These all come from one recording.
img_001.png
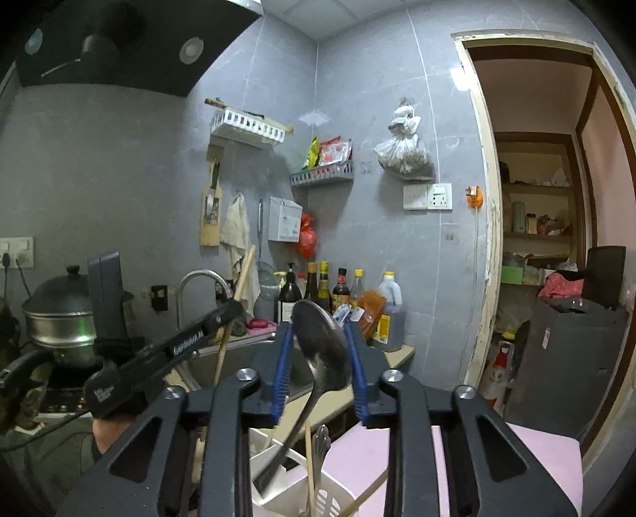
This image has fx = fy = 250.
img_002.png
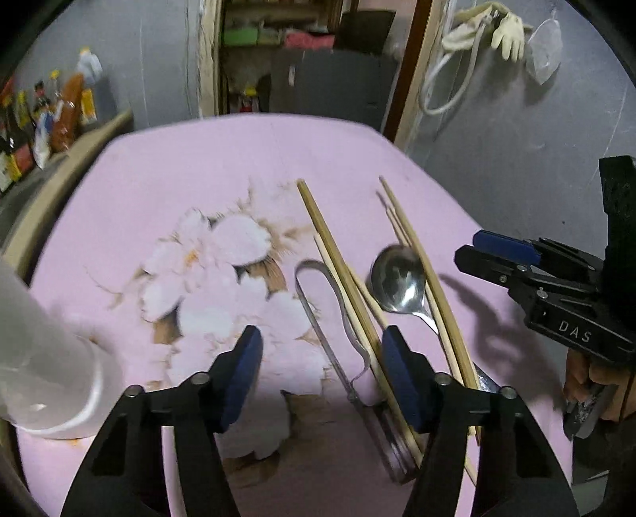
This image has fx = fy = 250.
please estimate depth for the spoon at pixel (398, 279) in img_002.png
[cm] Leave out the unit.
14.6
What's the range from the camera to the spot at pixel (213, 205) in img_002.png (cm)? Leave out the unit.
18.7
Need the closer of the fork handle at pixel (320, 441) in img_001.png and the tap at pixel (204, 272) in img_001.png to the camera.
fork handle
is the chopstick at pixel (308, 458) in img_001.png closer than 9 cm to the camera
No
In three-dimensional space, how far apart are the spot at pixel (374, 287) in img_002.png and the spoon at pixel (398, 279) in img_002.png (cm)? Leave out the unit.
1.6
